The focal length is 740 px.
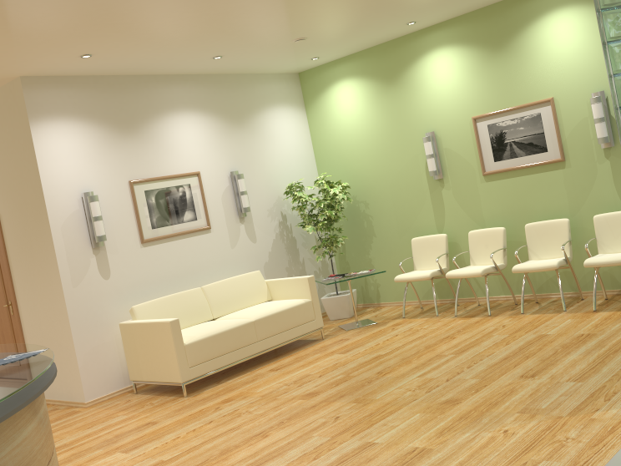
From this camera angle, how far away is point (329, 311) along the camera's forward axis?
9599 millimetres

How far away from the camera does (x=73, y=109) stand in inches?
301

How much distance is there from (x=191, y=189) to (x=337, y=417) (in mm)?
3996

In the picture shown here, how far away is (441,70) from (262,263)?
323 cm

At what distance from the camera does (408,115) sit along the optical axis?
9180 mm

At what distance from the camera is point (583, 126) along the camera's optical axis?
7.78m

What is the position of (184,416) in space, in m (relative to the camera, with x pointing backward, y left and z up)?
(-6.36, 1.07, -1.56)

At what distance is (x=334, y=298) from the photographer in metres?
9.53

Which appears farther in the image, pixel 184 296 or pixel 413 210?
pixel 413 210

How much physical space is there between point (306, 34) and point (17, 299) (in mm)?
4253

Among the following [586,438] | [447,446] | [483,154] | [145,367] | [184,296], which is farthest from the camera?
[483,154]

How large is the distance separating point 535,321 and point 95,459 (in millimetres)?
4271

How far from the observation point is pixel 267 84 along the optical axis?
979cm

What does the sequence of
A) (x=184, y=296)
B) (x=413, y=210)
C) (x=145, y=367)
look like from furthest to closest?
1. (x=413, y=210)
2. (x=184, y=296)
3. (x=145, y=367)

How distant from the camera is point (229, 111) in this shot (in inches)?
364

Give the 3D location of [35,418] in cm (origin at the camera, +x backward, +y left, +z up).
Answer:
(-312, 115, -78)

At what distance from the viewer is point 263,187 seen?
9.52 m

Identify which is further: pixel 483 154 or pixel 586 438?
pixel 483 154

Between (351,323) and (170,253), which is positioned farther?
(351,323)

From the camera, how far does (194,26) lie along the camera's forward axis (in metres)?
6.66

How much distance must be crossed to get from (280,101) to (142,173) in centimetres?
254

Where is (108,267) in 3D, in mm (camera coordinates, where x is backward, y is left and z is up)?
(-7754, 2121, -362)

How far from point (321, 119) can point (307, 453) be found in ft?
19.9
